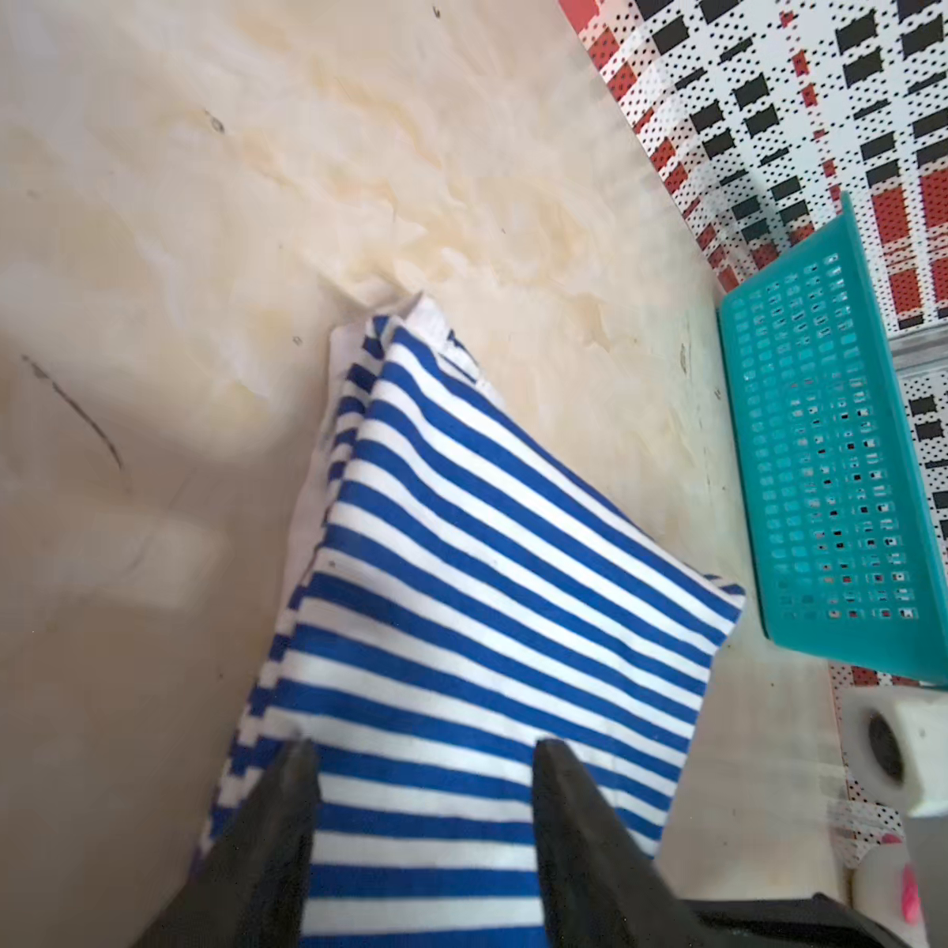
[request] What's the distance between the gripper's fingertips and the striped cloth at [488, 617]? Round it.
[reply] The gap is 6 cm.
[request] Give me the side offset to the teal basket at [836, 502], measured from the fingertips. Round it.
[reply] Around 29 cm to the right.
[request] Does the TCP fall short of the teal basket after 10 cm along its heading?
[reply] Yep
